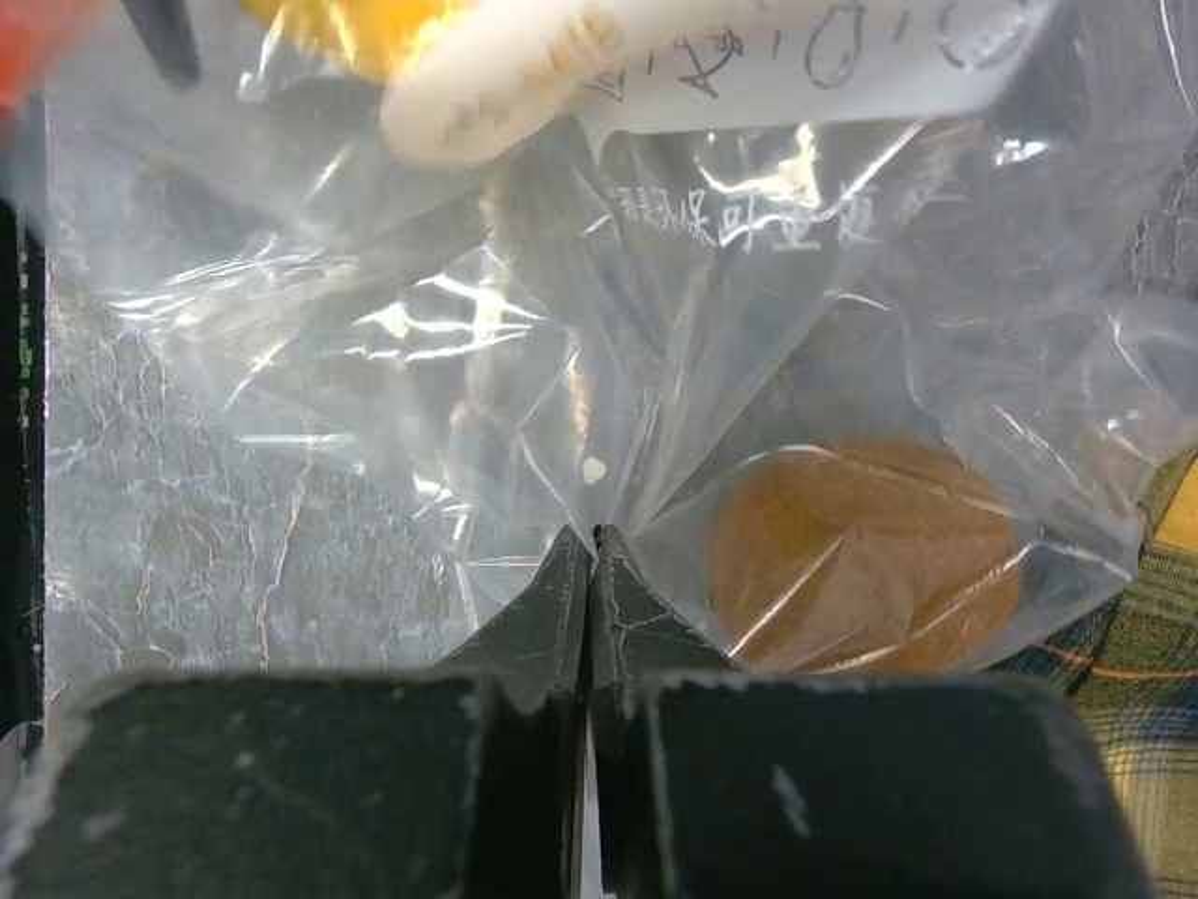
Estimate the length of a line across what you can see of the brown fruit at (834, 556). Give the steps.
Real span ≈ 7.6 cm
Endpoints: (710, 556), (1017, 556)
Apparent span = 1017 − 710 = 307 px
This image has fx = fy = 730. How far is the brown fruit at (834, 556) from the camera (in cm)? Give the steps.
Distance from the camera = focal length × real span / apparent span = 730 × 7.6 / 307 = 18.1 cm
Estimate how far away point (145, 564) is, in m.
0.206
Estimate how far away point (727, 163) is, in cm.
17.8
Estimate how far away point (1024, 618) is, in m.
0.185
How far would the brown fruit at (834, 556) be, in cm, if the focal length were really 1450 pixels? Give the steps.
Distance from the camera = focal length × real span / apparent span = 1450 × 7.6 / 307 = 35.9 cm
